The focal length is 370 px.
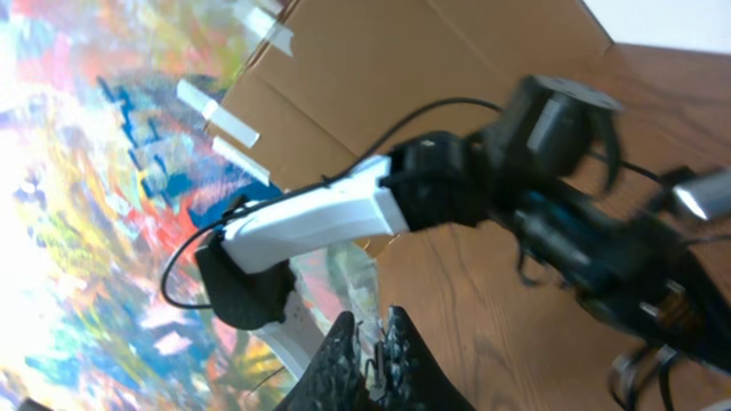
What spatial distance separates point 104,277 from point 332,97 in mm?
998

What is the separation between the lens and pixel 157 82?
0.916 m

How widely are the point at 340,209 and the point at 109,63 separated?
0.910 meters

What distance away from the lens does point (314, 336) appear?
45.3 centimetres

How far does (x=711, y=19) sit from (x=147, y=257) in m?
1.441

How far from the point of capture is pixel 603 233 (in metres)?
0.256

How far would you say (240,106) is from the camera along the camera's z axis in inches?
36.68

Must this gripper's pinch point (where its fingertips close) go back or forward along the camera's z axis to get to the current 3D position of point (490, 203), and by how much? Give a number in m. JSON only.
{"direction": "forward", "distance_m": 0.188}

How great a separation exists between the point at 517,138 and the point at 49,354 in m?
1.869

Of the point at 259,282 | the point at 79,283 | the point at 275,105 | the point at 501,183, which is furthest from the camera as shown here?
the point at 79,283

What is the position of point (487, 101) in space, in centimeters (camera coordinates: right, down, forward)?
(30.8, -25.2, 90.7)

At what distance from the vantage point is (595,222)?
0.262 meters

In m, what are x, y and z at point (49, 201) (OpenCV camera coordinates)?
(-0.933, -0.006, 1.096)

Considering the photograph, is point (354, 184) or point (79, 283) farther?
point (79, 283)

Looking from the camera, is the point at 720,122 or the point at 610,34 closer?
the point at 720,122

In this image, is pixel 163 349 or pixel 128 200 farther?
pixel 163 349

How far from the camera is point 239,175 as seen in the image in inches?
40.48

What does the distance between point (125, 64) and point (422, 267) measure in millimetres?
873

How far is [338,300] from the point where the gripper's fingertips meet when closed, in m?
1.186

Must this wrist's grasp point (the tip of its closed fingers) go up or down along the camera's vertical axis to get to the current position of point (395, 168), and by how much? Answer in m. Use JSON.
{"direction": "up", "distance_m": 0.064}

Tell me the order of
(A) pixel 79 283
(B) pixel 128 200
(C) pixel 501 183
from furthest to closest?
(A) pixel 79 283, (B) pixel 128 200, (C) pixel 501 183

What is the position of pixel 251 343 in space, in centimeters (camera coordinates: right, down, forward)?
(-40.4, 51.3, 135.7)

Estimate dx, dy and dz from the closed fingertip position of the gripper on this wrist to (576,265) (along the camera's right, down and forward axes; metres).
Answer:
(0.149, 0.008, 0.162)

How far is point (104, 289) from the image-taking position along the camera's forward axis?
126.0 cm

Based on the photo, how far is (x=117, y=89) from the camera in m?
0.928

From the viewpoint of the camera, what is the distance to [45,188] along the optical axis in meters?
1.074

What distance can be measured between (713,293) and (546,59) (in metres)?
0.777
